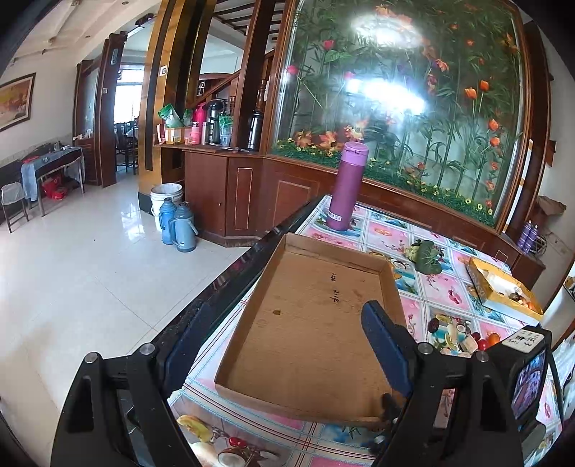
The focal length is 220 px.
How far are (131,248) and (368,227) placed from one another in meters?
1.744

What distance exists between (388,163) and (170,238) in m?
1.654

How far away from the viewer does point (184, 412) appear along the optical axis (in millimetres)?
153

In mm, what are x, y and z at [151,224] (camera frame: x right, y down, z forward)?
(-1290, -164, 1831)

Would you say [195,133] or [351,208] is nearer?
[351,208]

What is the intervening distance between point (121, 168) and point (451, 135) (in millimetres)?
4937

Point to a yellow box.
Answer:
(503, 291)

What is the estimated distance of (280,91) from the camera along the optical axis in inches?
48.65

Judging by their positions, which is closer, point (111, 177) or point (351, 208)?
point (351, 208)

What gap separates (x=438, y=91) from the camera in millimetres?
885

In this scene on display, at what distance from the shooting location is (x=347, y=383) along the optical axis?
0.692ft

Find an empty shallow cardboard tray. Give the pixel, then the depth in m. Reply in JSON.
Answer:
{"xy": [316, 323], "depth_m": 0.286}

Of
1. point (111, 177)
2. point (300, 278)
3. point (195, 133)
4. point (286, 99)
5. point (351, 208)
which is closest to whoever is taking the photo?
point (300, 278)

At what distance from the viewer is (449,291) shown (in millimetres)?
393

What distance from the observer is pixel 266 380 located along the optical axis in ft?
0.678

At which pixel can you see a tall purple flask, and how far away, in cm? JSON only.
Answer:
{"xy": [345, 187], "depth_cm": 50.5}

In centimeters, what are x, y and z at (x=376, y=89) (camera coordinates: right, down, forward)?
(55.5, -94.2, 105.0)

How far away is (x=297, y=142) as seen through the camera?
1387mm

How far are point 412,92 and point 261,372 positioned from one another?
153.6 cm

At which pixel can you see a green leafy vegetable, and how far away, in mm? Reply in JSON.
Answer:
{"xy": [426, 257], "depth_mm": 439}

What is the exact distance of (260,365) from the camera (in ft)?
0.728
